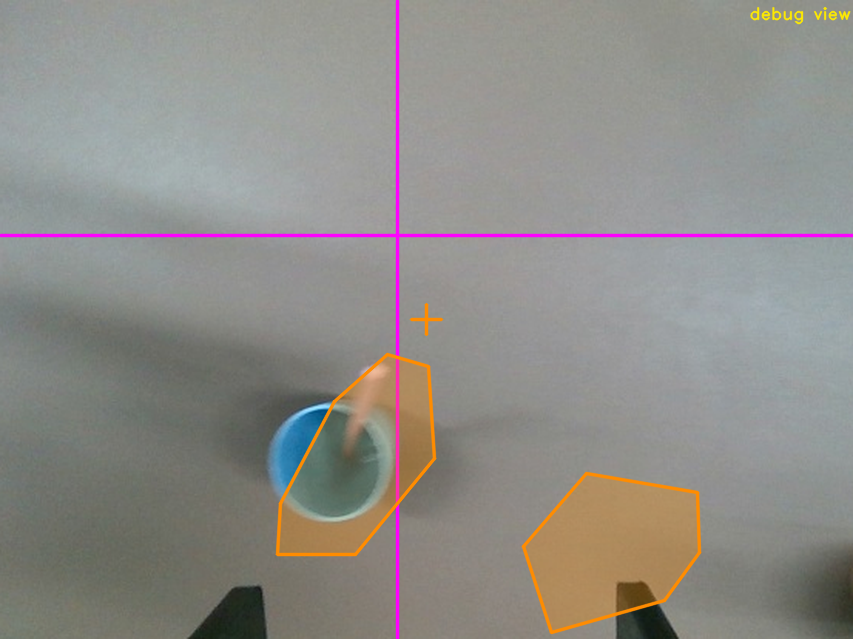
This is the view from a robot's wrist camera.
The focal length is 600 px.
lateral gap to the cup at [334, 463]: Left 10 centimeters.
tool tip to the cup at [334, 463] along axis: 31 centimeters.
